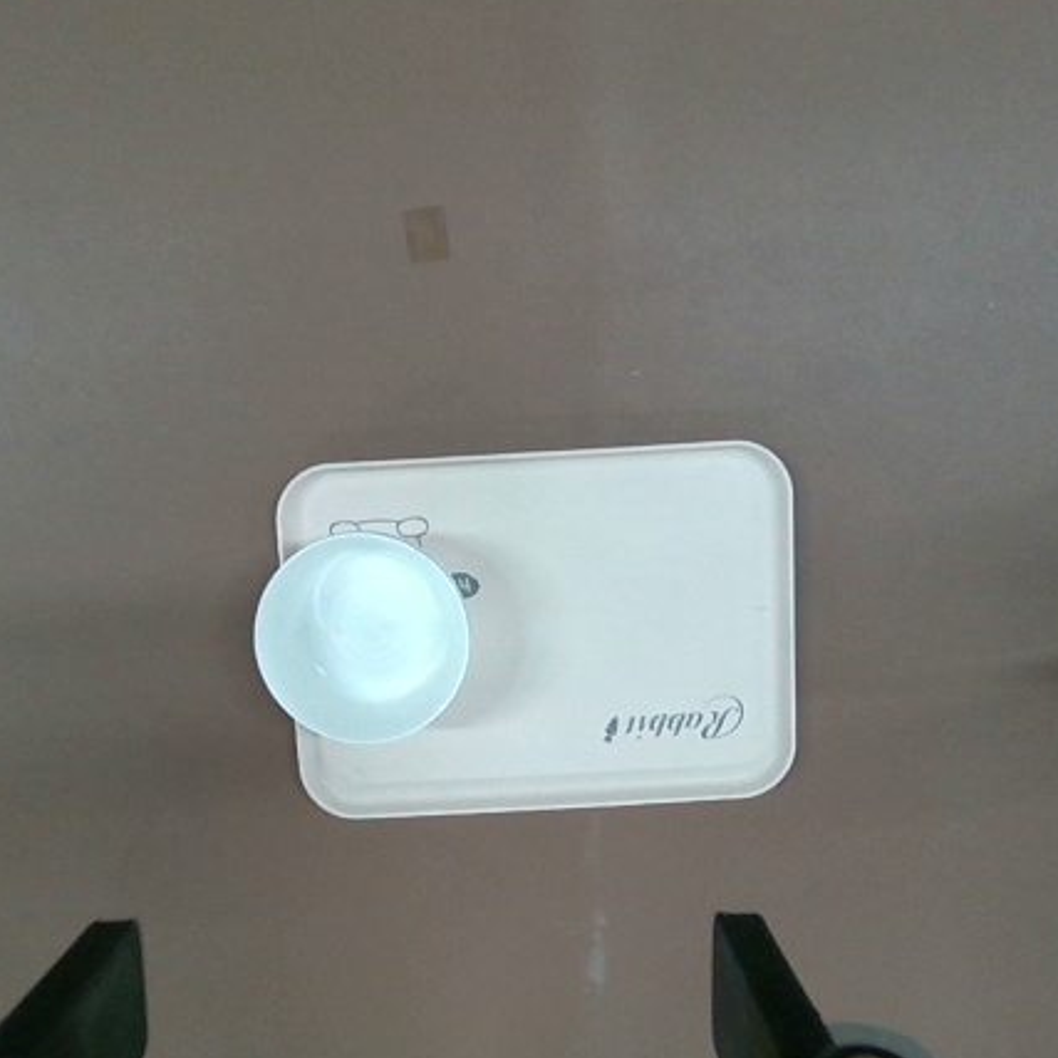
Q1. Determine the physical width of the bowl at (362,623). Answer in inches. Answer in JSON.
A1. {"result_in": 4.6}

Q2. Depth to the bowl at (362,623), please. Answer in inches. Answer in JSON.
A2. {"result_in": 22.5}

